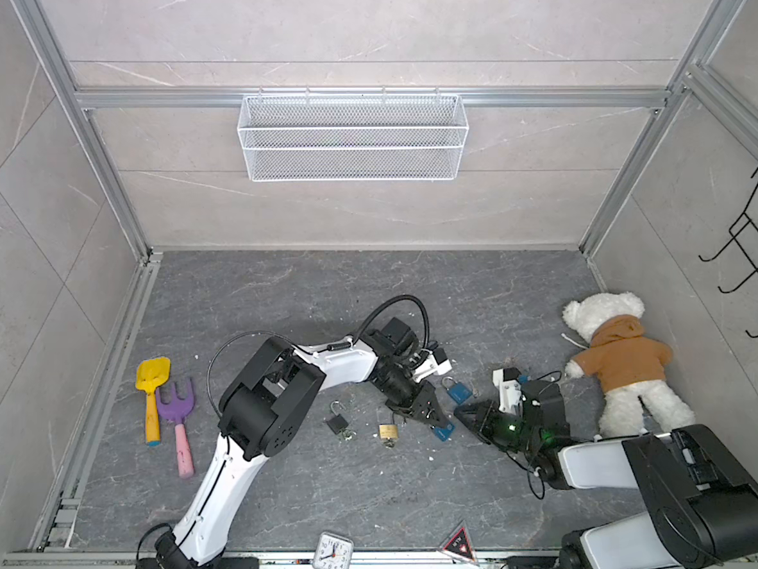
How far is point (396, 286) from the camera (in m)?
1.161
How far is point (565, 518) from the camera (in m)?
0.821
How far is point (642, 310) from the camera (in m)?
1.009
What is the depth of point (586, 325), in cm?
100.9
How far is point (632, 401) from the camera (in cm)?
90.5
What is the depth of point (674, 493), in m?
0.456
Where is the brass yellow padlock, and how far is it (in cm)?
(387, 431), 91.1 cm
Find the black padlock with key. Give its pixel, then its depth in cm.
(338, 424), 91.7 cm
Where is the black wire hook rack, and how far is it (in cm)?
(751, 278), 76.3 cm
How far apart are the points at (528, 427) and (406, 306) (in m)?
0.413
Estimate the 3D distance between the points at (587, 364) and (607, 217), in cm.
42.9
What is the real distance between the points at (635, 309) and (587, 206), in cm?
30.8
